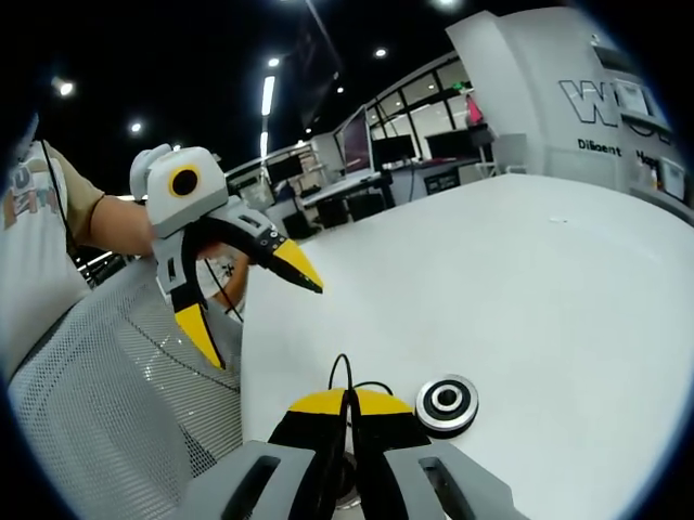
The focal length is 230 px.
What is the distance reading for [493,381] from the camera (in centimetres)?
13.2

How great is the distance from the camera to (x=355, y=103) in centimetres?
322.9

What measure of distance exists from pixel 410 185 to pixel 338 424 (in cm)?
198.4

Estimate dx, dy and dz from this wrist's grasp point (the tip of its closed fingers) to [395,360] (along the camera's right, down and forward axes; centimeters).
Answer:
(3.5, 1.4, 6.2)

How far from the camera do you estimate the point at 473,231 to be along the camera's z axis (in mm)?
370

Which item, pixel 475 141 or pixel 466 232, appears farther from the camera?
pixel 475 141

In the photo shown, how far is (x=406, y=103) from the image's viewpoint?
2838 mm

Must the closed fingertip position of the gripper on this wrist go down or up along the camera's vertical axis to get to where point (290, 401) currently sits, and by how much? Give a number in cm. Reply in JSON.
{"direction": "down", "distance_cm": 5.1}

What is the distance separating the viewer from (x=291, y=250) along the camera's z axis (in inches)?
6.80

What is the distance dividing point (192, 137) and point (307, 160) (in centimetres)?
221.3

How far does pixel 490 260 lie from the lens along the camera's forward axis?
0.899 feet

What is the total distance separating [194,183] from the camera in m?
0.145

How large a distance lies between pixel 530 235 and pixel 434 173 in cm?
174.1

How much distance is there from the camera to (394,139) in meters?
2.080

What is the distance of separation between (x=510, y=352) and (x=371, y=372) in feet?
0.397

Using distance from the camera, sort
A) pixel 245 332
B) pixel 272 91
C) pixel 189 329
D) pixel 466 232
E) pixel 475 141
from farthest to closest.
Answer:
pixel 272 91 → pixel 475 141 → pixel 466 232 → pixel 245 332 → pixel 189 329

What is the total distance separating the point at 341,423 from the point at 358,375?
0.117 metres

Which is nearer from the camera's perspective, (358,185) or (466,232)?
(466,232)

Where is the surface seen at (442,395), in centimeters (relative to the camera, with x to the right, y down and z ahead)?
(5.9, 7.8, 12.3)

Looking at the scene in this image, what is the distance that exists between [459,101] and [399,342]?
129.41 inches

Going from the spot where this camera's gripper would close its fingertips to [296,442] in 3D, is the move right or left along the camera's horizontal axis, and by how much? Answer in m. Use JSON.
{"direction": "left", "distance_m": 0.020}

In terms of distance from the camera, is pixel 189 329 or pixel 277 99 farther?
pixel 277 99

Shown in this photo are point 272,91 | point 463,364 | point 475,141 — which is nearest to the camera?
point 463,364

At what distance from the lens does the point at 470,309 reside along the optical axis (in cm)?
21.0

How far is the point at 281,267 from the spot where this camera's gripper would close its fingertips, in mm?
100

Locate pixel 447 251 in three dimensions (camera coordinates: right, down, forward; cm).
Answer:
(15.1, -3.4, 33.3)

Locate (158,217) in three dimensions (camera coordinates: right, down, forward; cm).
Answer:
(-15.2, -4.5, 13.1)
